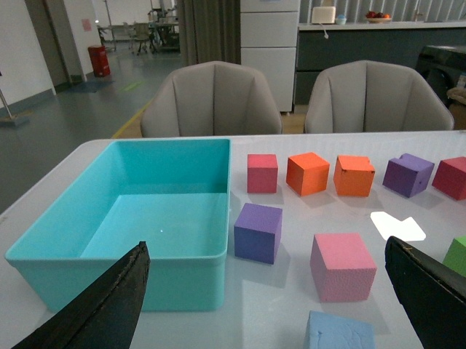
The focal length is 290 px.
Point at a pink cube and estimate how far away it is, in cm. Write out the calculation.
Pixel: (263, 166)
Edge pixels: (262, 193), (263, 154)
Span in the image = √((263 − 262)² + (193 − 154)²) = 39 px
Real span ≈ 7.8 cm
Depth = focal length × real span / span in the image = 290 × 7.8 / 39 = 58.0 cm
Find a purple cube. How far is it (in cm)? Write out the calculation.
Pixel: (408, 172)
Edge pixels: (387, 168), (427, 182)
Span in the image = √((427 − 387)² + (182 − 168)²) = 42 px
Real span ≈ 8.0 cm
Depth = focal length × real span / span in the image = 290 × 8.0 / 42 = 55.2 cm
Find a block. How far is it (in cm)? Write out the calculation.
Pixel: (344, 268)
Edge pixels: (342, 233), (344, 301)
Span in the image = √((344 − 342)² + (301 − 233)²) = 68 px
Real span ≈ 8.4 cm
Depth = focal length × real span / span in the image = 290 × 8.4 / 68 = 35.8 cm
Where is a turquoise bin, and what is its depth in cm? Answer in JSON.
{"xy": [159, 193], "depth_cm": 59.7}
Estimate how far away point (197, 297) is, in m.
0.340
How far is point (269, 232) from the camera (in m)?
0.392
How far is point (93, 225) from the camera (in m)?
0.488
